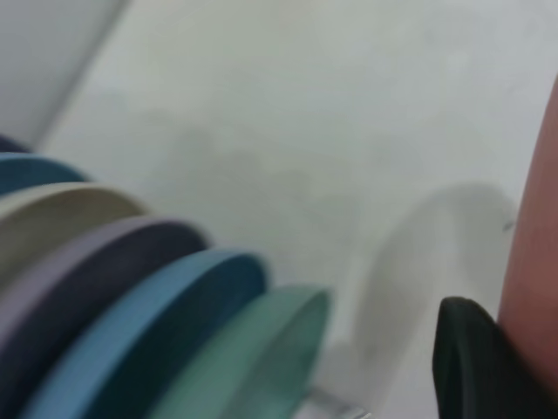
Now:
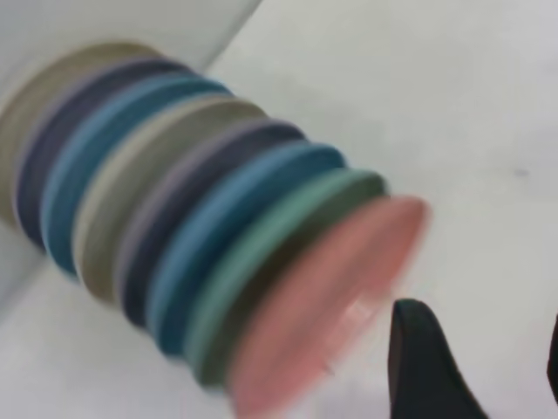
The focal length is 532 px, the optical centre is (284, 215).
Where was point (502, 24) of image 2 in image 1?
[460, 28]
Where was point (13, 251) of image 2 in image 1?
out of view
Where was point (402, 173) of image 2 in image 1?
[364, 241]
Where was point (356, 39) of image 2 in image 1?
[275, 63]
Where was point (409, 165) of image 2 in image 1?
[371, 229]
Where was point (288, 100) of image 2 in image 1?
[196, 155]
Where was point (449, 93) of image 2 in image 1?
[407, 126]
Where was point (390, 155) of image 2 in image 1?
[344, 218]
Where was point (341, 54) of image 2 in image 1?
[259, 85]
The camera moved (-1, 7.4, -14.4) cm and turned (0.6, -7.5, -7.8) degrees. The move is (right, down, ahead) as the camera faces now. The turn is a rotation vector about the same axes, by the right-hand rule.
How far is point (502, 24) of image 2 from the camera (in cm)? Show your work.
Match in image 1: (460, 28)
Lens distortion: small
Without the rotation = (460, 28) rotated by (-0.6, 7.5, 7.8) degrees = (566, 56)
Disparity in x = 566 - 502 = 64 px
Pixels from centre = 566 - 284 = 282 px
Depth = (focal length * move right - pixels from centre * move ahead) / disparity = (532 * (-1) - 282 * (-14.4)) / 64 = (-532 - (-4060.8)) / 64 = 3528.8 / 64 = 55.1 cm
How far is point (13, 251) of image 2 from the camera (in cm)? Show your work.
Match in image 1: out of view, so can't triangulate
Estimated depth ~ 53.8 cm
